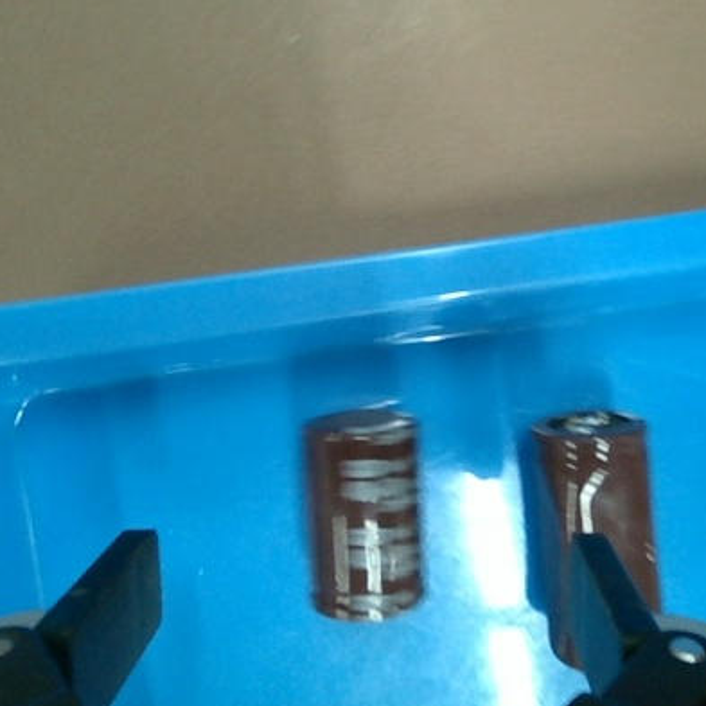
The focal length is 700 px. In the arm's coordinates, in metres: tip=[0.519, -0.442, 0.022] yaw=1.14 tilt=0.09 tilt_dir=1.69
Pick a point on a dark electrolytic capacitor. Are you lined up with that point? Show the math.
Dark electrolytic capacitor: pixel (360, 450)
Where the gripper would land: (364, 572)
Offset right in the picture ≈ 0.000 m
Offset up in the picture ≈ 0.029 m
Picture right, in the arm's axes = (cos(yaw), sin(yaw)) = (cos(1.14), sin(1.14)) = (0.418, 0.909)
Picture up, in the arm's axes = (-sin(yaw), cos(yaw)) = (-0.909, 0.418)
Move = offset right × picture right + offset up × picture up = 0.000 × (0.418, 0.909) + 0.029 × (-0.909, 0.418) = (-0.026, 0.012) m
Goal = tip + move = (0.519, -0.442) + (-0.026, 0.012) = (0.493, -0.430) m
Distance to move = √((-0.026)² + 0.012²) = 0.029 m
Lined up (within 0.02 m)? 0.029 ≥ 0.02, so no
